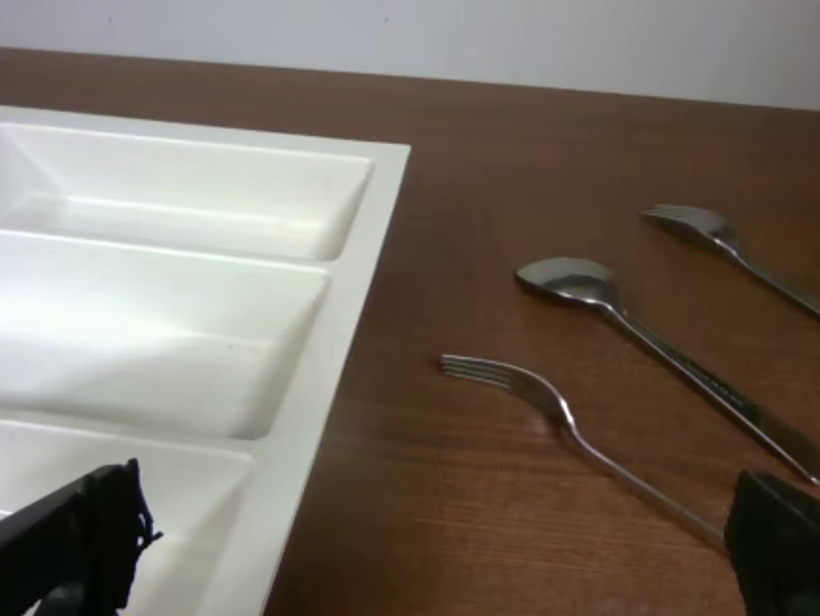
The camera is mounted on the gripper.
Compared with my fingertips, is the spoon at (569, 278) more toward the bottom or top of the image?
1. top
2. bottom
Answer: 1.
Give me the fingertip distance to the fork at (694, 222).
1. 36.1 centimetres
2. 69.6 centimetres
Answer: 1.
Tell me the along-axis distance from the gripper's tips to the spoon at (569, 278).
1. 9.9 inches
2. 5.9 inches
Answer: 1.
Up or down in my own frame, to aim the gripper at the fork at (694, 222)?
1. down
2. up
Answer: 1.
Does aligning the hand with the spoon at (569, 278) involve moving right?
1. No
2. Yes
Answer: 2.
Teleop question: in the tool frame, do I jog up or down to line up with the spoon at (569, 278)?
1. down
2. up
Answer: 1.
